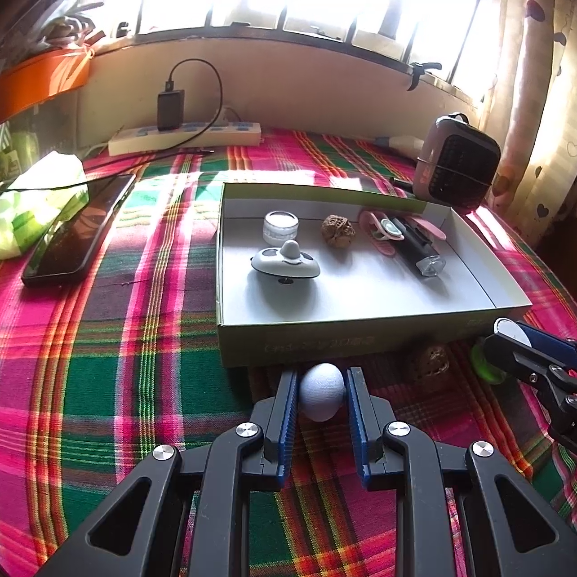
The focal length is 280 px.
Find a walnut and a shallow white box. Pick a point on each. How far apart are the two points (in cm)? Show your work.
Walnut: pixel (337, 232), depth ≈ 20.8 cm
Shallow white box: pixel (367, 303), depth ≈ 19.3 cm
Offset in the image plane ≈ 5.8 cm
Depth offset = 20.8 − 19.3 = 1.5 cm
Total distance = √(offset in the image plane² + depth offset²) = √(5.8² + 1.5²) = 6.0 cm
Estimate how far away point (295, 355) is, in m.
0.139
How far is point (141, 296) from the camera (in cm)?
15.3
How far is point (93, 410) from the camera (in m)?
0.100
